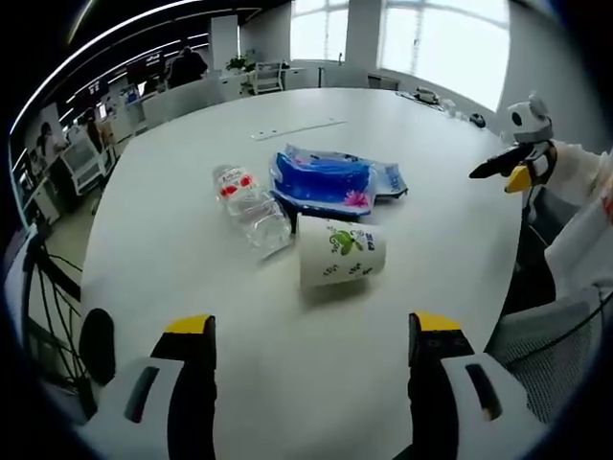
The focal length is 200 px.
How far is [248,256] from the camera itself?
0.228m

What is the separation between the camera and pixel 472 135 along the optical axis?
743 millimetres

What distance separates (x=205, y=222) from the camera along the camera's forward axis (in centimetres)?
26.0

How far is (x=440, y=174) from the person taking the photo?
1.256ft

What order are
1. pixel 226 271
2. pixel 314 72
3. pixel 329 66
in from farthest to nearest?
pixel 314 72 → pixel 329 66 → pixel 226 271

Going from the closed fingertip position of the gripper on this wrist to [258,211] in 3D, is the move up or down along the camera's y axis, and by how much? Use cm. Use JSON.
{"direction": "up", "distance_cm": 6.8}

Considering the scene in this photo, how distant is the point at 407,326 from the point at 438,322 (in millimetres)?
109

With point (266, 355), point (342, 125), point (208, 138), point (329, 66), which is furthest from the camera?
point (329, 66)

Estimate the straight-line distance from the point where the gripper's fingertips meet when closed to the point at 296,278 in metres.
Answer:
0.089

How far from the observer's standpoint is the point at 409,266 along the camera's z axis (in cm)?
22.5

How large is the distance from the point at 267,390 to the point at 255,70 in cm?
348.8

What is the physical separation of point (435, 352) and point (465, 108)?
260.7 cm

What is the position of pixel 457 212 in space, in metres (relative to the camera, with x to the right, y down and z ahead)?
(0.264, -0.028, 0.300)

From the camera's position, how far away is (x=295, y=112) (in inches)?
23.74

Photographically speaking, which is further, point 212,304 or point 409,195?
point 409,195

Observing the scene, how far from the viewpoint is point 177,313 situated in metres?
0.170

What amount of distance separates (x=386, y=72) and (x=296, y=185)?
2945 millimetres

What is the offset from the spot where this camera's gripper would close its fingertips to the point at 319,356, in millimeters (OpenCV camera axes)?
(9, 66, 33)

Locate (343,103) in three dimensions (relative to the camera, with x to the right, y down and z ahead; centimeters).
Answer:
(12.9, -51.7, 72.8)

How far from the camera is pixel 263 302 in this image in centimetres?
19.2

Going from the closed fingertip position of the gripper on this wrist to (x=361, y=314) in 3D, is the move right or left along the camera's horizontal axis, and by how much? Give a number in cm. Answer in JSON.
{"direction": "right", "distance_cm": 5.2}

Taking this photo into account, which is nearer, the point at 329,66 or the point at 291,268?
the point at 291,268

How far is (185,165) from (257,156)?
17.0 cm

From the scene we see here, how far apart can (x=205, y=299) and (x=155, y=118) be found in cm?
102.8

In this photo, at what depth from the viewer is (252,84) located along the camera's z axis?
98.02 inches

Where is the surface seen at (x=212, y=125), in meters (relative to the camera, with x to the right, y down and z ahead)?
(-0.332, -0.339, 0.548)

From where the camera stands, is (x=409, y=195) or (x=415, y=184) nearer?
(x=409, y=195)
